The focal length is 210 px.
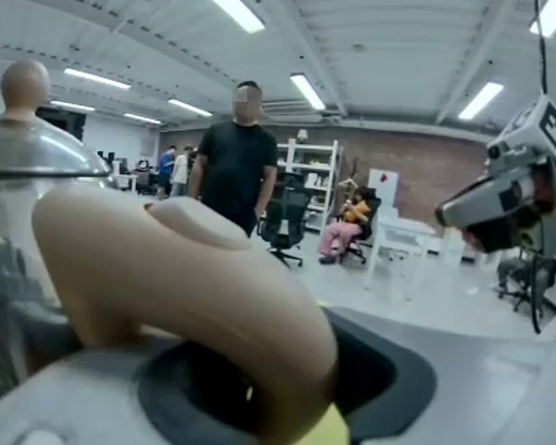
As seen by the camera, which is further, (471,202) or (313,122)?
(313,122)

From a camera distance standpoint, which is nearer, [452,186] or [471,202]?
[471,202]

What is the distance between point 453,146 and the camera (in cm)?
326.3

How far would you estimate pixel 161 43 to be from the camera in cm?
207.8

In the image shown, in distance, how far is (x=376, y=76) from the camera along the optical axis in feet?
8.304

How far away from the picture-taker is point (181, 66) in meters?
2.865

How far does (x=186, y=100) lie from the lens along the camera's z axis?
4.173 meters

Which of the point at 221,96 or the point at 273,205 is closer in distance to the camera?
the point at 273,205

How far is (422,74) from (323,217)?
3058 mm

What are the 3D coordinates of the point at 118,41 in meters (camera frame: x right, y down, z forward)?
(-2.382, -2.626, 1.946)

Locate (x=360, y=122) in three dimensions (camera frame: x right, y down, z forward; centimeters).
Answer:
(172.9, -206.7, 386.1)

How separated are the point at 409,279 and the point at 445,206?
115.72 inches

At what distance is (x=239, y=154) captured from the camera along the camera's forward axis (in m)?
1.247

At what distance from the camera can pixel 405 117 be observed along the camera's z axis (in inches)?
142.94

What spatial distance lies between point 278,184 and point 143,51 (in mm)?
3111

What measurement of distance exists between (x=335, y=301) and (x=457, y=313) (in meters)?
1.386

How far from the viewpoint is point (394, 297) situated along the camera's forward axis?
2.073 m
